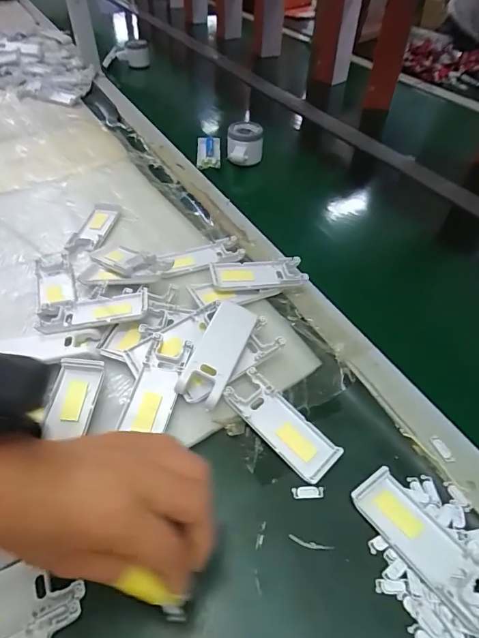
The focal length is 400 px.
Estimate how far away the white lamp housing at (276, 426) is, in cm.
33.7
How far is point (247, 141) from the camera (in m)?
0.64
